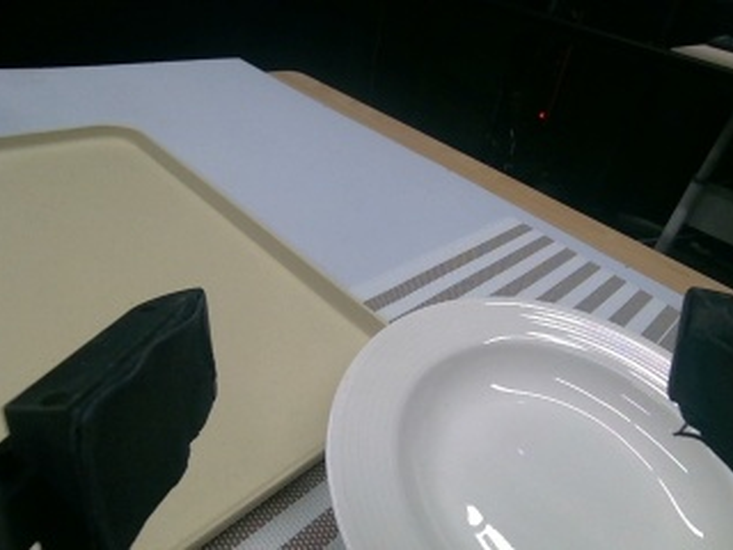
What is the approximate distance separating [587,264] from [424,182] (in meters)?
0.171

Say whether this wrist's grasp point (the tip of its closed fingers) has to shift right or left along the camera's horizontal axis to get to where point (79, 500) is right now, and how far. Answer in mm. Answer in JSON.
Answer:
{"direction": "left", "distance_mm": 48}

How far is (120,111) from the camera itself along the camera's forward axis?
52.4cm

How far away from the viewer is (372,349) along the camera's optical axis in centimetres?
24.1

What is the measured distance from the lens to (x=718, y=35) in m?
1.290

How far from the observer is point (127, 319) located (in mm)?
76

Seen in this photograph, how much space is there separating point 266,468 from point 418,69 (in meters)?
1.722

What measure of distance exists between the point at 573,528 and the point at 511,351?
0.300 ft

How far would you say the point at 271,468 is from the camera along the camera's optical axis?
217 mm

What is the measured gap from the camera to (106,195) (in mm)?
379

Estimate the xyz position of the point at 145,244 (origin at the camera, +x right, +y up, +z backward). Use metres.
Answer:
(-0.145, 0.020, -0.338)

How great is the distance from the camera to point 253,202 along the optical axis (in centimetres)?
40.8

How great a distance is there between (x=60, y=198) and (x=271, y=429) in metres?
0.256

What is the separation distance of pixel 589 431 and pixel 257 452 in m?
0.163

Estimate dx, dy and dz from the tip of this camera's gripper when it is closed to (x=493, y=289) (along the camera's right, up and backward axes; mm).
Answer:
(76, -4, -242)

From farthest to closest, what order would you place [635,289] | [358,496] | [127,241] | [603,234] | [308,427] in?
[603,234]
[635,289]
[127,241]
[308,427]
[358,496]

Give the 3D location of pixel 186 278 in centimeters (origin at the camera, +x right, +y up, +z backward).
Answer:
(-11.0, -0.2, -31.4)

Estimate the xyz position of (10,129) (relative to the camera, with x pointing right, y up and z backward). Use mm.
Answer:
(-314, 129, -456)

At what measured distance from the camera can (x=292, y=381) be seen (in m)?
0.258

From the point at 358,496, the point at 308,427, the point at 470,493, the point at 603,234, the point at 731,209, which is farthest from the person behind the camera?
the point at 731,209

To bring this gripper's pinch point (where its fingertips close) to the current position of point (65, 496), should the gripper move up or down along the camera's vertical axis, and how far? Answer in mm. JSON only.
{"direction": "down", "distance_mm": 18}

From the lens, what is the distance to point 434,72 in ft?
5.575

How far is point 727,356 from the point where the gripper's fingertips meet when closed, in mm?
56

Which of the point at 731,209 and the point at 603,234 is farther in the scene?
the point at 731,209

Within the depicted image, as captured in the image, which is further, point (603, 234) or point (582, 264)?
point (603, 234)

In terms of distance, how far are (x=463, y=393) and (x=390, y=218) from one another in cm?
19.8

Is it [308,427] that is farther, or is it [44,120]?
[44,120]
